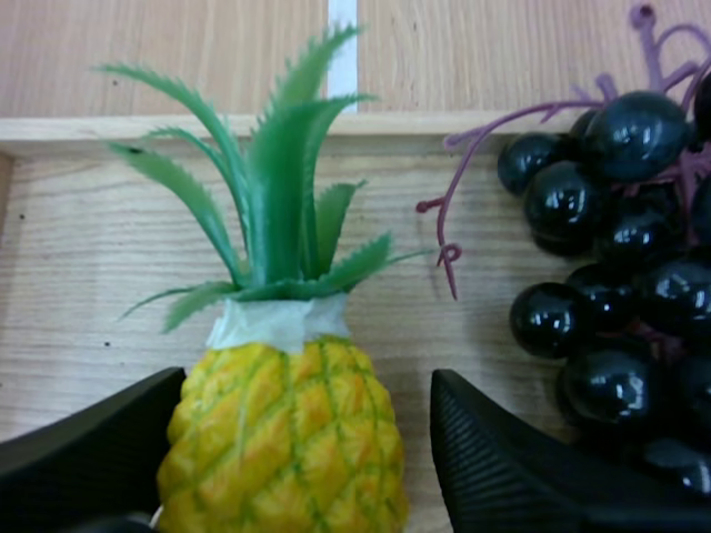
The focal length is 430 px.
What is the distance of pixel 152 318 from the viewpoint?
0.146m

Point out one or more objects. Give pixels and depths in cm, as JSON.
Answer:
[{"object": "small yellow plastic pineapple", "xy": [284, 434], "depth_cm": 7.9}]

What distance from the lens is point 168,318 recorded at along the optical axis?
0.144m

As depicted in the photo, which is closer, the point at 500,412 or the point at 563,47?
the point at 500,412

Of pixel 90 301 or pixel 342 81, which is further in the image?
pixel 342 81

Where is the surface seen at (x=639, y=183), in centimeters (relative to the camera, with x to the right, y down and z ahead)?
(7.3, -2.3, 11.2)

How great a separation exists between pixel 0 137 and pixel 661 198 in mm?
204

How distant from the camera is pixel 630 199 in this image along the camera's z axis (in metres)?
0.110

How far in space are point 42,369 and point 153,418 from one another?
78 millimetres

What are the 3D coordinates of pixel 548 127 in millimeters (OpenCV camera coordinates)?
(58, -44, 131)

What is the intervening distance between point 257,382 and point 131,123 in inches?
4.31

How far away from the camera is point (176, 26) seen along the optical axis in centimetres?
17.9

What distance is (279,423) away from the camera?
0.080 metres

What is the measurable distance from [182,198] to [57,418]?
0.096 m

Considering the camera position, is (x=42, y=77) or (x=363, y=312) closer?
(x=363, y=312)

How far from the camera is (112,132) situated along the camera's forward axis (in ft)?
0.473

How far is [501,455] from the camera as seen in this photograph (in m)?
0.071

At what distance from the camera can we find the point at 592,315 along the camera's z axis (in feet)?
0.362
